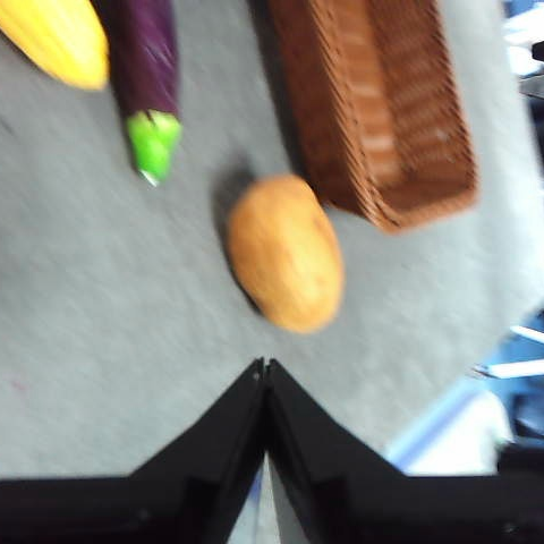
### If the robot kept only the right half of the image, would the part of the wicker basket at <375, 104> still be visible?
Yes.

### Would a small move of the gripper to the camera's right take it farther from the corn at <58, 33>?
Yes.

